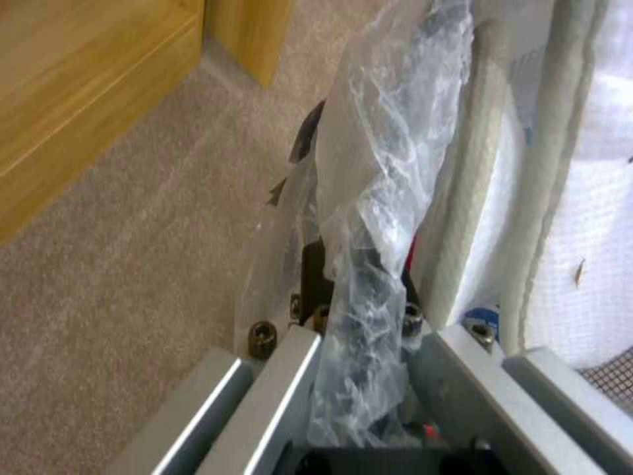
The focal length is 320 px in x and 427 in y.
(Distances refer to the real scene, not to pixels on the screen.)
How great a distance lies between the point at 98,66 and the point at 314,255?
49.8 centimetres

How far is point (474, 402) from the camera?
78mm

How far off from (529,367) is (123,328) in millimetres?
498

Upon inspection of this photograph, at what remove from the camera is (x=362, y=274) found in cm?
10.0

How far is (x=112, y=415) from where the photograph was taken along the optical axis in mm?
422

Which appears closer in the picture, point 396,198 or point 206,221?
point 396,198

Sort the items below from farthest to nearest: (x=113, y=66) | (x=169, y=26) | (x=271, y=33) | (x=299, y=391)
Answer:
1. (x=271, y=33)
2. (x=169, y=26)
3. (x=113, y=66)
4. (x=299, y=391)

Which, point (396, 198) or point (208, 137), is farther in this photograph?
point (208, 137)

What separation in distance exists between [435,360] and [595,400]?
0.036m

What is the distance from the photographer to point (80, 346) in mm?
427

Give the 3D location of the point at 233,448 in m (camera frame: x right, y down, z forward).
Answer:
(-0.017, 0.032, 0.066)

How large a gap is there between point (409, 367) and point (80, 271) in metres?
0.499

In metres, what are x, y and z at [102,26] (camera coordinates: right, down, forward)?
(-0.323, -0.244, 0.484)

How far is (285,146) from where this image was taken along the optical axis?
0.669 m

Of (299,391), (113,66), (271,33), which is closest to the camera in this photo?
(299,391)

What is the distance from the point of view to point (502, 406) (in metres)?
0.071

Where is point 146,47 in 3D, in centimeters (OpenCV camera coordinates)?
(-26.6, -22.8, 50.3)

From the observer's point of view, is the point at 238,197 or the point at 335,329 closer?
the point at 335,329

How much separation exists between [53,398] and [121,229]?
18.7 centimetres

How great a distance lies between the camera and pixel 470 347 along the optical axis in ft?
0.288

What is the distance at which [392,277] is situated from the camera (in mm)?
101

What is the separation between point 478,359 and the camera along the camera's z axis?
8.4 centimetres

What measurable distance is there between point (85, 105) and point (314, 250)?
0.462 m
